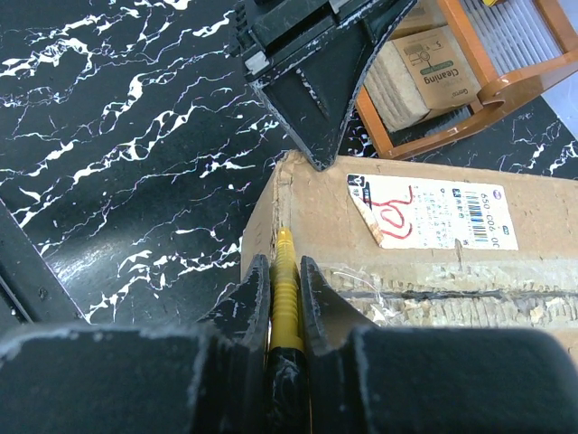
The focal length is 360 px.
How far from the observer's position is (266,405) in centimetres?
8.4

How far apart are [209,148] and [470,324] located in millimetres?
318

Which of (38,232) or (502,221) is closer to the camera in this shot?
(502,221)

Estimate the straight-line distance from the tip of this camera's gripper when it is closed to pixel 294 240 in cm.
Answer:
6.1

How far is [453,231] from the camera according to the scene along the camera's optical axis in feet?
0.787

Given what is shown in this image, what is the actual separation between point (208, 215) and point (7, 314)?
0.205 metres

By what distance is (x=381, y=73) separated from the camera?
42.5 centimetres

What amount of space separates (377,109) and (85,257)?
14.82 inches

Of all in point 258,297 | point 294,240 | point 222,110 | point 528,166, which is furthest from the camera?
point 528,166

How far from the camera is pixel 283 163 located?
0.222 metres

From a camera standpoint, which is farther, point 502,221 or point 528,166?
point 528,166

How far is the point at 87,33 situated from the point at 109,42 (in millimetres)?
26

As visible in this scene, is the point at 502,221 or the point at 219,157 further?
the point at 219,157

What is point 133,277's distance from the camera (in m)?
0.359

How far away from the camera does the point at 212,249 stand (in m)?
0.385

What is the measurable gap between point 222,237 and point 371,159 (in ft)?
0.683

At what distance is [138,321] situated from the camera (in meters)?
0.351

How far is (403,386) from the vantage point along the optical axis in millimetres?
31

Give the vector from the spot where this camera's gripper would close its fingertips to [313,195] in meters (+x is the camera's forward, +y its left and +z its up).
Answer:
(0.072, -0.015, 0.035)

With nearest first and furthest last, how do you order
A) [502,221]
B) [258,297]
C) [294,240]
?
[258,297], [294,240], [502,221]

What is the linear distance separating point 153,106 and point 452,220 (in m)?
0.343

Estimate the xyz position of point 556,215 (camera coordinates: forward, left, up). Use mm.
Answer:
(269, -203, 4)

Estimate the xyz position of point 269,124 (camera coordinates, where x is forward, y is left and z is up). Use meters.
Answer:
(0.436, 0.028, 0.119)

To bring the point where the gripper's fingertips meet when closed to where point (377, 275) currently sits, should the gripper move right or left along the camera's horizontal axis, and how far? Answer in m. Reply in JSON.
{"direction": "right", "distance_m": 0.054}

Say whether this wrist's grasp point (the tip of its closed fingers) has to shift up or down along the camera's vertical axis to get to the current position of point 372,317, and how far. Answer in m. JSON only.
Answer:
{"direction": "down", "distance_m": 0.038}

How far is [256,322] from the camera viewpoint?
3.20 inches

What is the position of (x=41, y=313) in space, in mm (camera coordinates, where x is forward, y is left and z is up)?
(338, 243, -89)
